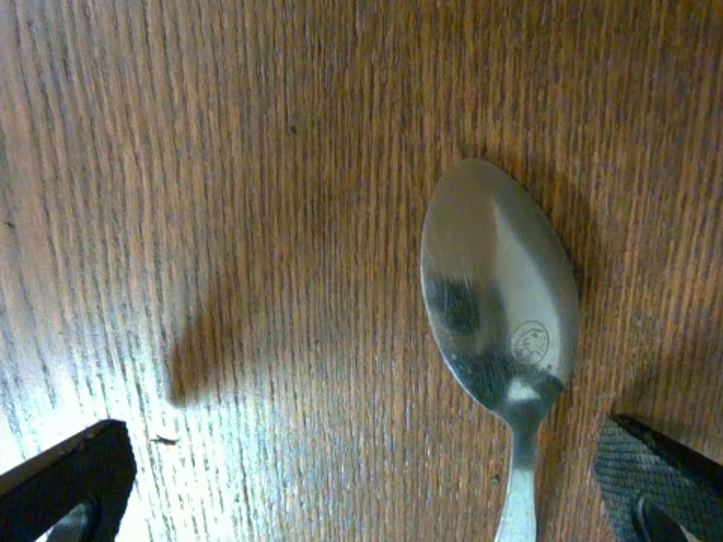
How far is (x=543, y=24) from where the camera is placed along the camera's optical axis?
74 millimetres

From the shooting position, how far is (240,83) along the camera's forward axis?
8.2 centimetres

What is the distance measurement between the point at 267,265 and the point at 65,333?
1.87 inches

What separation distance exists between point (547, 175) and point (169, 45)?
6.7cm

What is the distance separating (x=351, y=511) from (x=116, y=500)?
49 mm

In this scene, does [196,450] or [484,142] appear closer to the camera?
[484,142]

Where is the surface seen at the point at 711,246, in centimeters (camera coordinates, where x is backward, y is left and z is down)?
(-8.2, -6.0, -0.4)

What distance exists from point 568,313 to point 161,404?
0.084 metres

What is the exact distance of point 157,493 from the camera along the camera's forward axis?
0.114 metres

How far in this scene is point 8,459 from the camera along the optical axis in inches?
4.57

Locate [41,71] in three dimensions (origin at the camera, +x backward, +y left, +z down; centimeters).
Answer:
(-8.5, 5.6, -3.5)

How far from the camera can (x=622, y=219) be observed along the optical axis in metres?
0.082

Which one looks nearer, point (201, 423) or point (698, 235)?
point (698, 235)

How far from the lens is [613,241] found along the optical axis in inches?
3.28

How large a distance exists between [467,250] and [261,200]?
38 millimetres

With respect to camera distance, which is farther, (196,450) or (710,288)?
(196,450)

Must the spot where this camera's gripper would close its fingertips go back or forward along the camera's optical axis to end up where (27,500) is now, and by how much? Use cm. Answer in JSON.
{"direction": "back", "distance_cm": 2.7}

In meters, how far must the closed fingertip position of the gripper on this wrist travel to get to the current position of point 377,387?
0.011

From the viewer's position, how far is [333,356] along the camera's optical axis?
0.318 feet

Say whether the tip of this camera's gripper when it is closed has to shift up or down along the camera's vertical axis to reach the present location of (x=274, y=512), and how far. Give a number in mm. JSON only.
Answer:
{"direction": "down", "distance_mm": 22}

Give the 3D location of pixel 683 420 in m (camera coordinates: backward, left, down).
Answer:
(-0.093, -0.063, 0.029)

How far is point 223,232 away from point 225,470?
5.5cm

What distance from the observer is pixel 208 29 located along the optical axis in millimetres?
80

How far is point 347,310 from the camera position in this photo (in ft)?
0.306

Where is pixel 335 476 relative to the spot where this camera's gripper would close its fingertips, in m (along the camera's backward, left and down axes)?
(-0.012, 0.006, 0.011)
